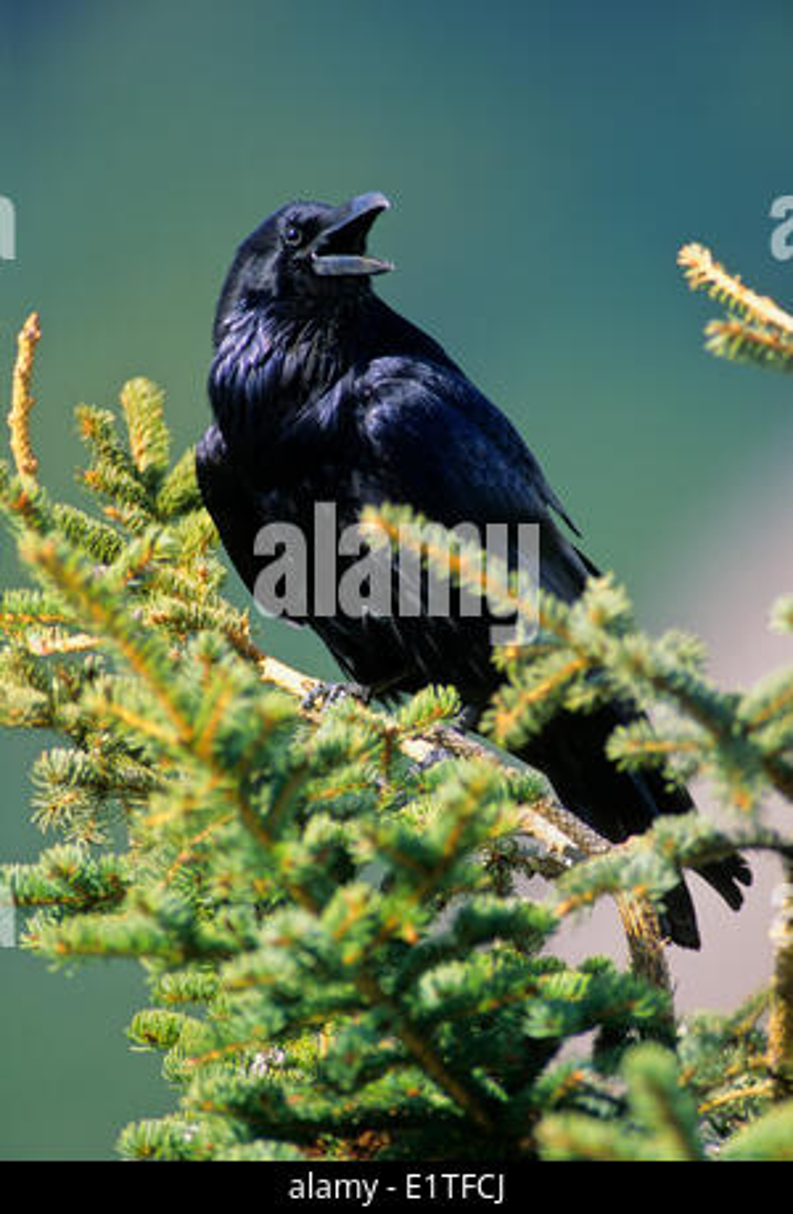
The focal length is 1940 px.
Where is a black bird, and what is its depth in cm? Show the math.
Position in the image: (397, 448)
Edge pixels: (239, 252), (699, 940)
Span in the image = sqrt((699 - 239)^2 + (940 - 252)^2) = 828 px
Real span: about 52.0 cm
Distance = focal length * real span / span in the image = 1940 * 52.0 / 828 = 121.8 cm
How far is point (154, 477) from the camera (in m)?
1.060
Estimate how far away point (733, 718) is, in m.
0.689
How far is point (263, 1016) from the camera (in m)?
0.702
